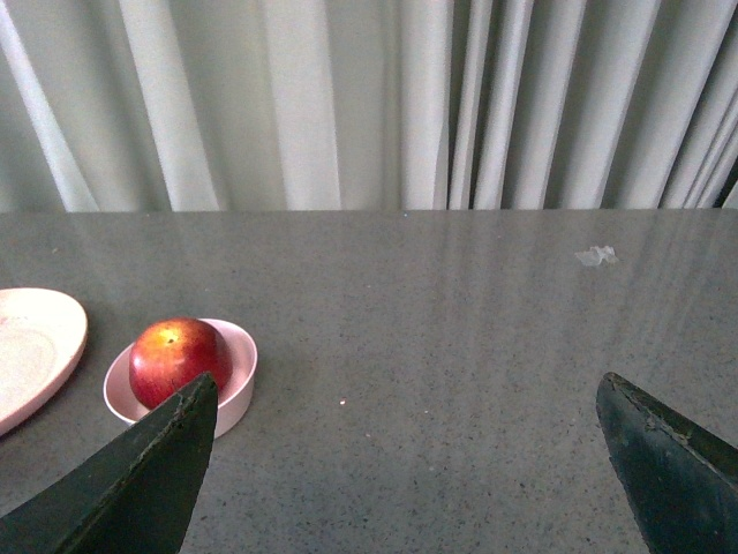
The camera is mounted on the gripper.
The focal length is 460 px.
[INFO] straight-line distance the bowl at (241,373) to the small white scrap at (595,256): 478mm
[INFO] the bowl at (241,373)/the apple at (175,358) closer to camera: the apple
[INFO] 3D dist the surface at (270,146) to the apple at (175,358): 443mm
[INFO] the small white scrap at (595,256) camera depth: 611mm
